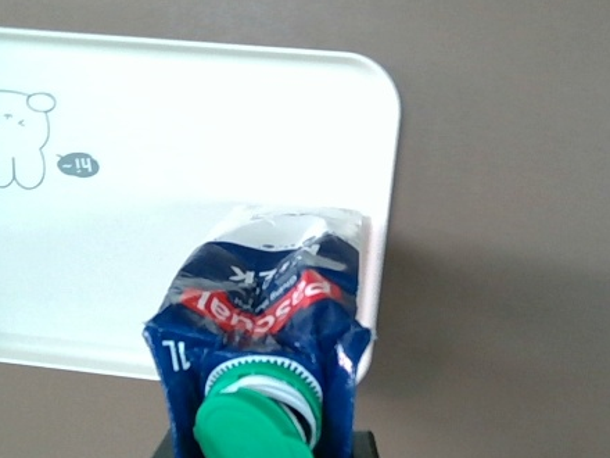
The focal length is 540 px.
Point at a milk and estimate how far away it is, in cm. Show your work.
Location: (264, 347)
Opposite edges: (167, 403), (354, 397)
Apparent size = sqrt((354 - 167)**2 + (403 - 397)**2) = 187 px
Real size ~ 4.7 cm
Depth = focal length * real size / apparent size = 540 * 4.7 / 187 = 13.6 cm
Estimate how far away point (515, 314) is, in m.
0.351
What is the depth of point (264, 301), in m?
0.146
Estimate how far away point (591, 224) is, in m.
0.334
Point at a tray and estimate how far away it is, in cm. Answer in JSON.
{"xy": [139, 113], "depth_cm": 33.4}
